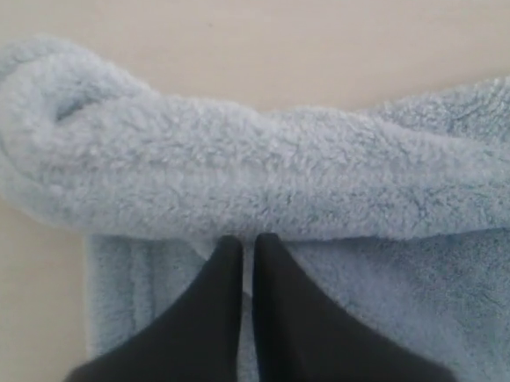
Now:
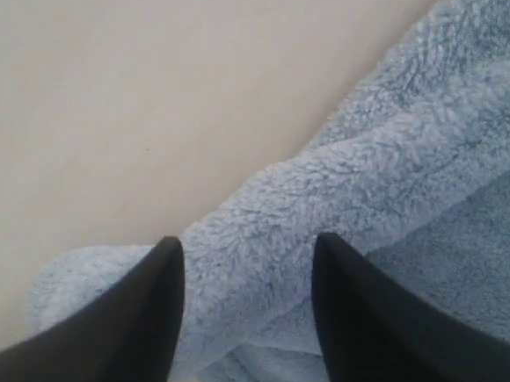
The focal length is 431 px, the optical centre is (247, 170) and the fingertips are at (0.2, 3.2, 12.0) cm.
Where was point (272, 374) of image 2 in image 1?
[170, 282]
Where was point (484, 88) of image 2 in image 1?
out of view
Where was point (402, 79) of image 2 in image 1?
[462, 108]
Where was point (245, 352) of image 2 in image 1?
[169, 247]
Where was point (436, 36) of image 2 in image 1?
[504, 95]
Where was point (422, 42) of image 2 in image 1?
[493, 92]
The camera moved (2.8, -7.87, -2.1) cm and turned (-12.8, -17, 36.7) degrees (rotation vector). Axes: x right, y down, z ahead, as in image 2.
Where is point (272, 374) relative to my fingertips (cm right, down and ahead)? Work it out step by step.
Match in image 1: (170, 282)
Lens distortion: small
Corrected for the turn = (170, 282) rotated by (12.8, 17, -36.7) degrees = (342, 173)
Disparity in y = 173 − 374 = -201 px
Pixels from centre = 173 − 170 = 3 px
Depth = (focal length × move down − pixels from centre × move ahead) / disparity = (431 × (-7.87) − 3 × (-2.1)) / (-201) = (-3391.97 − (-6.3)) / (-201) = -3385.67 / (-201) = 16.8 cm
Right of the camera = (x − centre x) × depth / focal length = (272 − 247) × 16.8 / 431 = 1.0 cm
Down from the camera = (y − centre y) × depth / focal length = (374 − 170) × 16.8 / 431 = 8.0 cm
From the fingertips = (right, down, depth) − fingertips = (1.0, 8.0, 16.8) − (0.2, 3.2, 12.0) = (0.8, 4.8, 4.8) cm
Between the fingers? no
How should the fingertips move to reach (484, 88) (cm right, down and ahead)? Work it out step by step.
Match in image 1: out of view, so can't triangulate
Depth by eye ≈ 13.3 cm
Right of the camera = (x − centre x) × depth / focal length = (484 − 247) × 13.3 / 431 = 7.3 cm
Down from the camera = (y − centre y) × depth / focal length = (88 − 170) × 13.3 / 431 = -2.5 cm
From the fingertips = (right, down, depth) − fingertips = (7.3, -2.5, 13.3) − (0.2, 3.2, 12.0) = (7.1, -5.7, 1.3) cm
Between the fingers? no
